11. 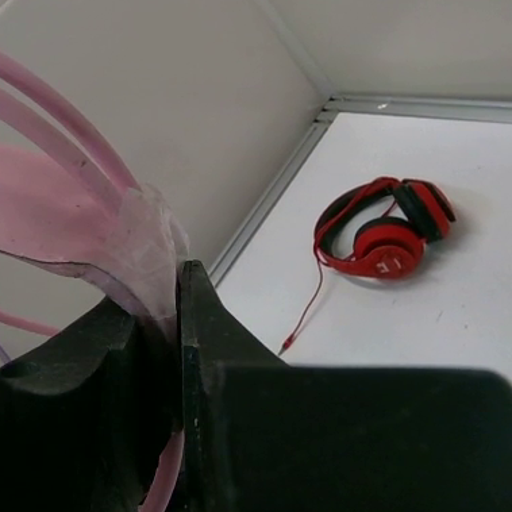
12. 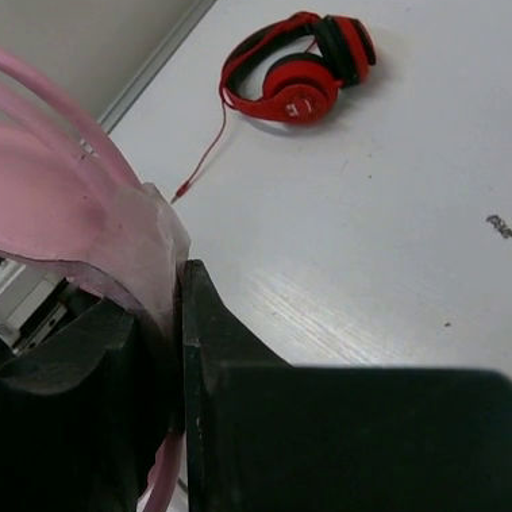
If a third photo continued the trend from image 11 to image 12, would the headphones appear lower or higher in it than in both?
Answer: higher
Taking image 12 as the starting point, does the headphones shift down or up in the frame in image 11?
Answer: down
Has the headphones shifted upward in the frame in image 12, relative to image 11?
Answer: yes
